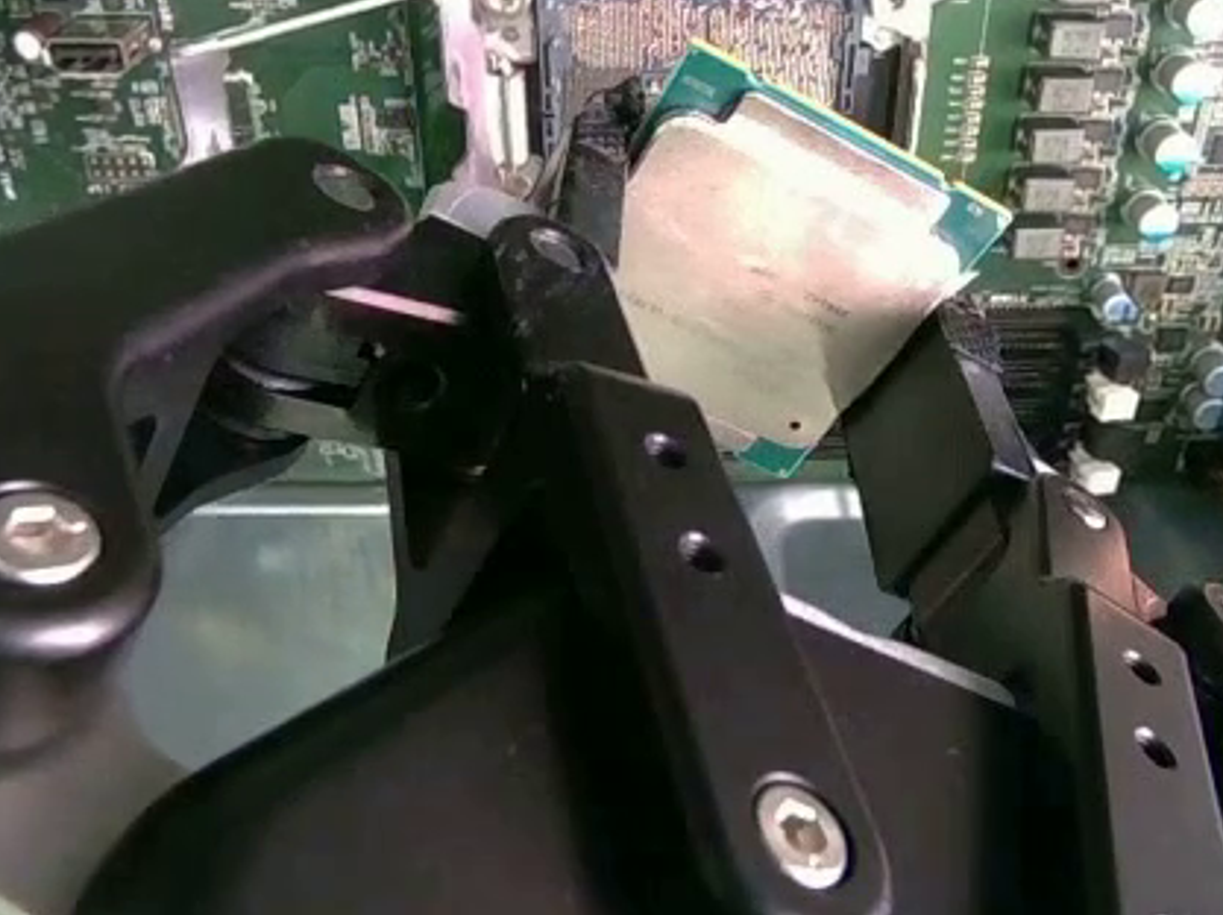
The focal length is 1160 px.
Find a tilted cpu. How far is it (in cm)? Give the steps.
Location: (784, 241)
Edge pixels: (626, 187), (898, 350)
Apparent size = √((898 − 626)² + (350 − 187)²) = 317 px
Real size ≈ 4.1 cm
Depth = focal length × real size ÷ apparent size = 1160 × 4.1 ÷ 317 = 15.0 cm
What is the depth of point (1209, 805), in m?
0.081
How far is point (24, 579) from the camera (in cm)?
6.1
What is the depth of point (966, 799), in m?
0.079
